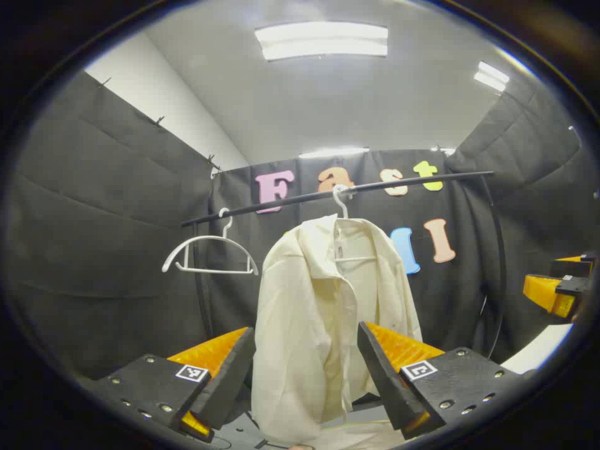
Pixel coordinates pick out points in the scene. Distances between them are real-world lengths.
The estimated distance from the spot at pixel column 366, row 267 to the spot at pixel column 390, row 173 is 102.5 centimetres.
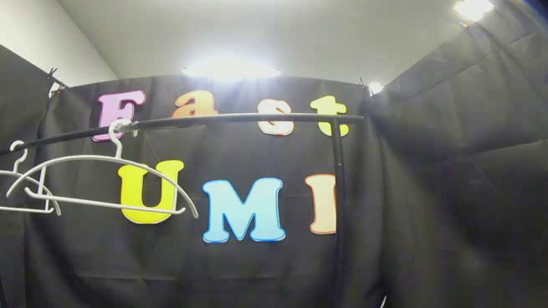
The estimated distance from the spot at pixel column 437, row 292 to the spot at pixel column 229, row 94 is 131.9 centimetres.
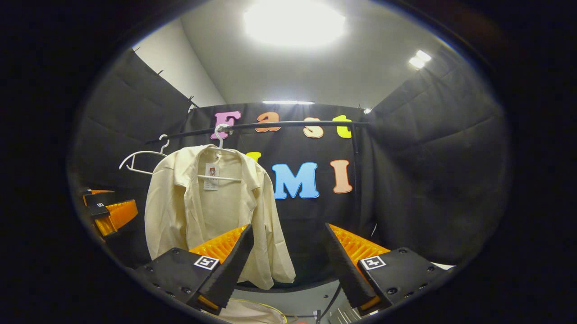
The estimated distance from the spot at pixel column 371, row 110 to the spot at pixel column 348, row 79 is 142.4 centimetres.
